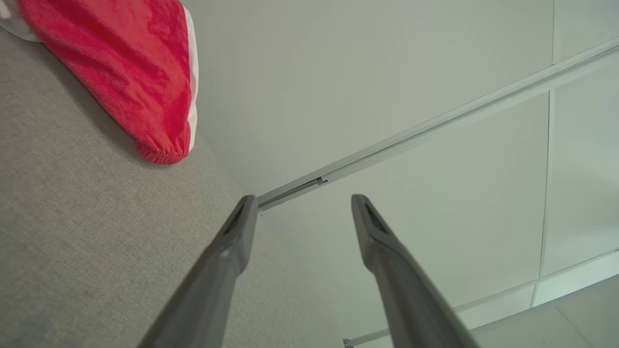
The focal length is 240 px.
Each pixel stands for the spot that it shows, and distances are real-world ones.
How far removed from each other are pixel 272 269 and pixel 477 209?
0.821m

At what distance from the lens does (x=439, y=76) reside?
2.092 feet

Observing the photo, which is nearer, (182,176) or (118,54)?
(118,54)

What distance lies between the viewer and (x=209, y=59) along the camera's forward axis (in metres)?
0.582

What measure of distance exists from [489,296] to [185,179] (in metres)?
1.452

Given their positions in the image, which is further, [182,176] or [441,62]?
[441,62]

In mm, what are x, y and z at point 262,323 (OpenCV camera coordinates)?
(-61, 206, 315)

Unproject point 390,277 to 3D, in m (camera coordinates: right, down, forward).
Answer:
(0.024, 0.033, 0.071)

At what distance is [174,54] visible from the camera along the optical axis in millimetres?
285

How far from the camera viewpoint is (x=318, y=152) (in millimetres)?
733

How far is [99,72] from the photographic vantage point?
199 mm

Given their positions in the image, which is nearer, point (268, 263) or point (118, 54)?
point (118, 54)

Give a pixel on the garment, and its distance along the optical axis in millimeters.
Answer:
(121, 72), 206 millimeters

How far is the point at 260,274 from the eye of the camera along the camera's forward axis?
370mm

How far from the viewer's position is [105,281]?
164 mm

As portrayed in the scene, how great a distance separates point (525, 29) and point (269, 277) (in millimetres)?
822

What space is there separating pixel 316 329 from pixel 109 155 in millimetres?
501

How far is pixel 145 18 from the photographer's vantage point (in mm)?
248
